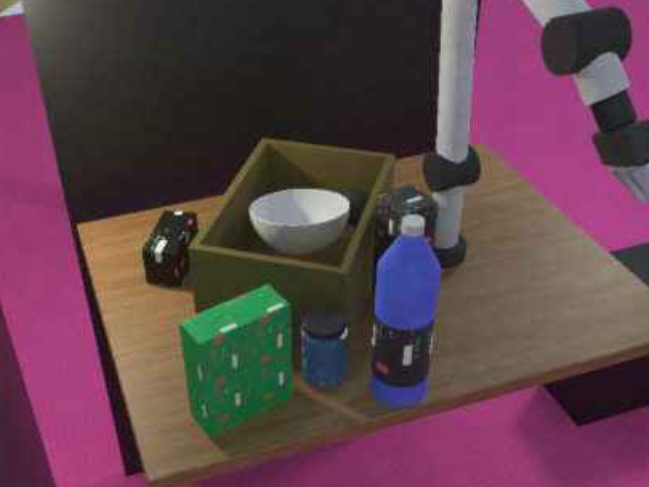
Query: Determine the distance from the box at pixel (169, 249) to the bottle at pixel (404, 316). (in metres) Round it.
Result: About 0.5m apart.
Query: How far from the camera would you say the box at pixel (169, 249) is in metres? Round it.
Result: Looks like 1.5m.
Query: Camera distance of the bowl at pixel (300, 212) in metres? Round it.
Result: It's about 1.5m away.
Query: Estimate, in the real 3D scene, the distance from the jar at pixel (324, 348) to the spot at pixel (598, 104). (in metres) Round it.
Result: ~0.5m
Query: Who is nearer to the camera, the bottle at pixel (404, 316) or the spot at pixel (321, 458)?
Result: The bottle at pixel (404, 316), by the look of it.
